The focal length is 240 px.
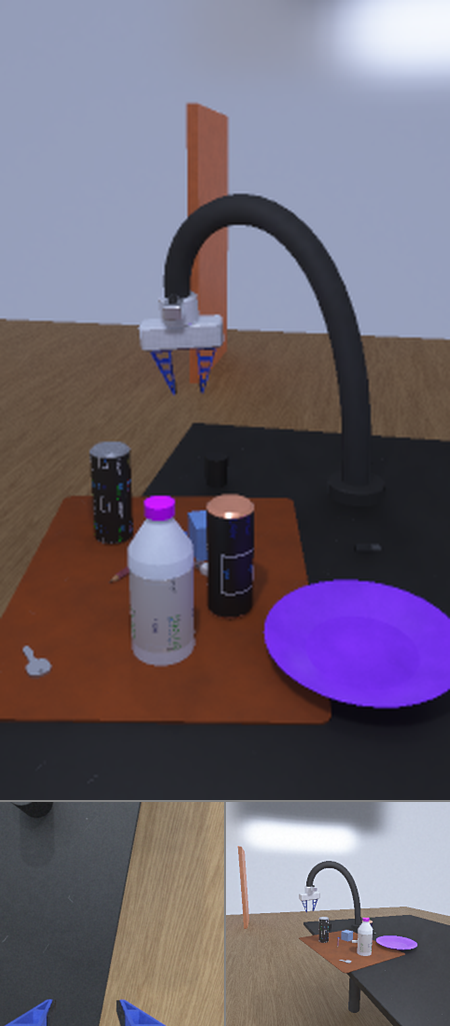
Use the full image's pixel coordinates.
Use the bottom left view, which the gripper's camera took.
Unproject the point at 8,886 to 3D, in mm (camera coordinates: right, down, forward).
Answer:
(-118, -31, 253)

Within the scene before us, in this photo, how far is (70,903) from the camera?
25.9 centimetres

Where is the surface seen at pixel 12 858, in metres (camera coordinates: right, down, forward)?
(-0.111, -0.061, 0.248)

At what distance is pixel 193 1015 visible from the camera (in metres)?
1.02

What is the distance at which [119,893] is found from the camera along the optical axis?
259mm

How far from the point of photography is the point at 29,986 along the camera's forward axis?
0.27m

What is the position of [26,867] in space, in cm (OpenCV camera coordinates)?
(-9.5, -5.1, 25.1)

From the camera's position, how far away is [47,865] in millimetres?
251

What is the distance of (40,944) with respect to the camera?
10.47 inches

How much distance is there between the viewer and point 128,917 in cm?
94.1

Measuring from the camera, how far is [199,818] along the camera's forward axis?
2.916 feet

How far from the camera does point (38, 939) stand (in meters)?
0.27
